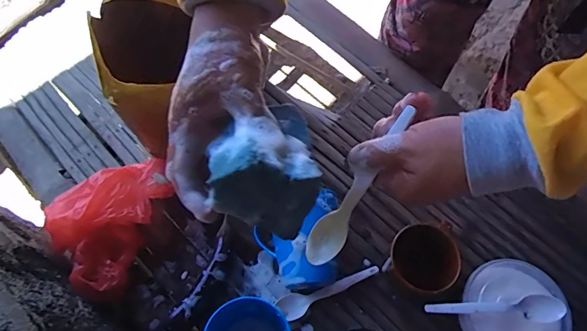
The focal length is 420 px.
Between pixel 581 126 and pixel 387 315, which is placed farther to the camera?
pixel 387 315

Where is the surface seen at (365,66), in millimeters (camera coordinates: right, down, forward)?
(118, -162, 693)

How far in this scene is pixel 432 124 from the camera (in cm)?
28.5

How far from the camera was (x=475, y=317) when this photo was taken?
0.479 metres

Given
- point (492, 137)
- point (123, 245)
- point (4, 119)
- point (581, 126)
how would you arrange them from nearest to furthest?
1. point (581, 126)
2. point (492, 137)
3. point (123, 245)
4. point (4, 119)

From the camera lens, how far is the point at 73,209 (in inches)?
19.99

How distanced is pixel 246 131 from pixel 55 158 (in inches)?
19.09

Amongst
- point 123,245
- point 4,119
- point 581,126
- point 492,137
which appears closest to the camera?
point 581,126

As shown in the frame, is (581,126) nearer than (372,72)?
Yes

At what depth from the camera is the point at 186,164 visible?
0.284 m

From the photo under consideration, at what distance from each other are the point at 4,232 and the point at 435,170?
42.0 cm

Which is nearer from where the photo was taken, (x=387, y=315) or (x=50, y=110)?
(x=387, y=315)

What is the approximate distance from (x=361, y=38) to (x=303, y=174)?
497mm

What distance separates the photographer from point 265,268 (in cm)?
55.3

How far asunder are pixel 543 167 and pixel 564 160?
1.4cm

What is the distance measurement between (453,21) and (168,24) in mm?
386

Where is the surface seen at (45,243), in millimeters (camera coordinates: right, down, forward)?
(-299, 94, 509)

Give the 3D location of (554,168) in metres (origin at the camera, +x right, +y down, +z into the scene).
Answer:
(0.150, 0.002, 0.243)

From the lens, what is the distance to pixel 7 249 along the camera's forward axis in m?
0.410

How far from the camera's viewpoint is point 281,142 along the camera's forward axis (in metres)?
0.272

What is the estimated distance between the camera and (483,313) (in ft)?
1.573

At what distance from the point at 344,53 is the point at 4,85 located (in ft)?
1.954

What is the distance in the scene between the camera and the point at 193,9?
300 mm
